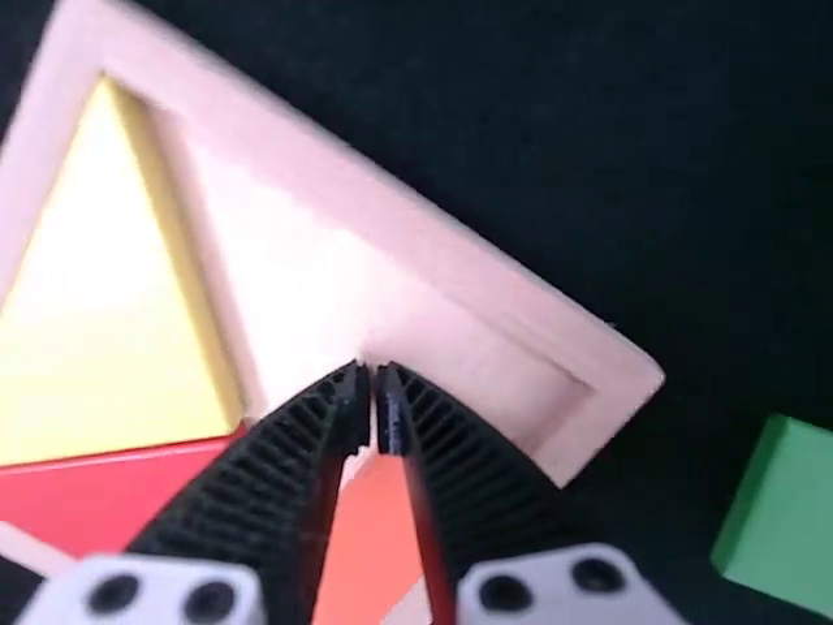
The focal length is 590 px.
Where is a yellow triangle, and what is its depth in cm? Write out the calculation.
Location: (106, 314)
Opposite edges: (77, 128), (123, 449)
Size in the image = √((123 − 77)² + (449 − 128)²) = 324 px
Real size ≈ 6.8 cm
Depth = focal length × real size / size in the image = 590 × 6.8 / 324 = 12.4 cm
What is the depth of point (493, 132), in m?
0.109
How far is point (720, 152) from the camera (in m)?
0.108
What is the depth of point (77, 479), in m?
0.134
